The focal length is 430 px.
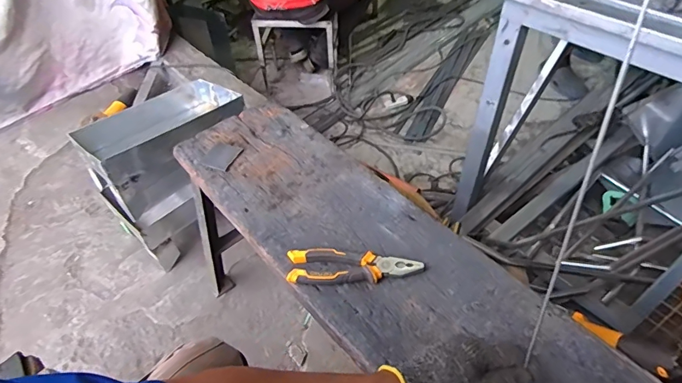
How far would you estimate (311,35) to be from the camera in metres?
2.156

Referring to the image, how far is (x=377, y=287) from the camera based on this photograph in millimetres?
619

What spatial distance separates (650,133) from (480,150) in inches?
36.70

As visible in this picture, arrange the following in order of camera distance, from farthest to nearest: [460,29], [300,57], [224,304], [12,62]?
1. [460,29]
2. [300,57]
3. [12,62]
4. [224,304]

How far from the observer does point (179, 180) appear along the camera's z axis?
127.6 centimetres

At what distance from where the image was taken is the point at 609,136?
1574mm

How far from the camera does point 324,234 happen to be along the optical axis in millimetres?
686

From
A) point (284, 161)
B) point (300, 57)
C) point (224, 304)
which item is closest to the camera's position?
point (284, 161)

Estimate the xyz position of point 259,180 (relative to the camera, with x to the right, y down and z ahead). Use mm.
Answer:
(-148, -19, 775)

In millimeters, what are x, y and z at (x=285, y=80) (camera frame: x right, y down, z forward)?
(-289, -579, 2216)

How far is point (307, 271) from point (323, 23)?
146.3cm

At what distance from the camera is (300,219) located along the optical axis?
2.330ft

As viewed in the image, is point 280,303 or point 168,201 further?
point 168,201

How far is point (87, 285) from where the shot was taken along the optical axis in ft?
3.599

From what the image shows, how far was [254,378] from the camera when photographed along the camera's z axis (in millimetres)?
383

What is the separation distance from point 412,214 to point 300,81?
1660mm

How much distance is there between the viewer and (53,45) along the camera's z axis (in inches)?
62.51

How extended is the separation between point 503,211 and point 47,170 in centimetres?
148.5

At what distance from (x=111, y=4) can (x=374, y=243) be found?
1.522 metres

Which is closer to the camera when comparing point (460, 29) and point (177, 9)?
point (177, 9)

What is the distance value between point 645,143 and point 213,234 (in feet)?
5.040

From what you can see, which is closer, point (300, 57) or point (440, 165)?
point (440, 165)

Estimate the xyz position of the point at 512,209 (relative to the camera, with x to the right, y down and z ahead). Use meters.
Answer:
(0.543, 0.058, 1.349)
